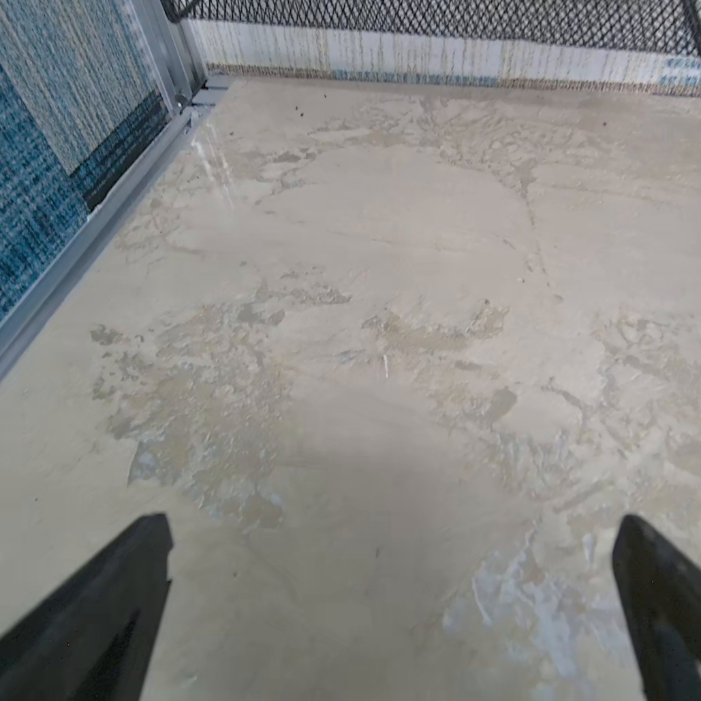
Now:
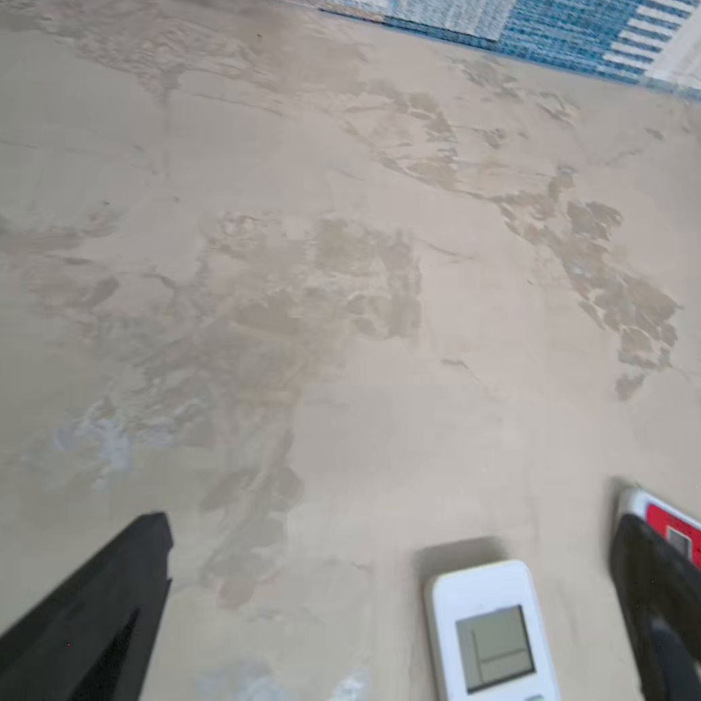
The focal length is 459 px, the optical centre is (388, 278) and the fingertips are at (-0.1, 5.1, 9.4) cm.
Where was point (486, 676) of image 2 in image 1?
out of view
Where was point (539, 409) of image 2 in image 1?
out of view
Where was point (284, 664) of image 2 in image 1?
out of view
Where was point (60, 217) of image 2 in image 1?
[445, 316]
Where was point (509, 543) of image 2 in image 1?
out of view
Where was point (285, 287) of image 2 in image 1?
out of view
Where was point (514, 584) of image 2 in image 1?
out of view
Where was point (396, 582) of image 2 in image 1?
out of view
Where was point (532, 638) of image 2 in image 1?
out of view
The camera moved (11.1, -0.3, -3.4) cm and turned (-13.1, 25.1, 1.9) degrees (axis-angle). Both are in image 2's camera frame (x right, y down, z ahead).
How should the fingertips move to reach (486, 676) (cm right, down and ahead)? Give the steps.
In image 1: out of view, so can't triangulate
Depth ≈ 20.6 cm
Right of the camera ≈ 4.5 cm
Down from the camera ≈ 16.7 cm
Offset = (right, down, depth) - fingertips = (4.5, 16.7, 20.6) - (-0.1, 5.1, 9.4) = (4.6, 11.6, 11.2) cm
Between the fingers? no
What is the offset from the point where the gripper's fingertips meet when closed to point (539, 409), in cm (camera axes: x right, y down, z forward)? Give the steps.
In image 1: out of view, so can't triangulate
Depth ≈ 29.3 cm
Right of the camera ≈ 9.7 cm
Down from the camera ≈ 7.8 cm
Offset = (right, down, depth) - fingertips = (9.7, 7.8, 29.3) - (-0.1, 5.1, 9.4) = (9.8, 2.7, 19.9) cm
Between the fingers? no
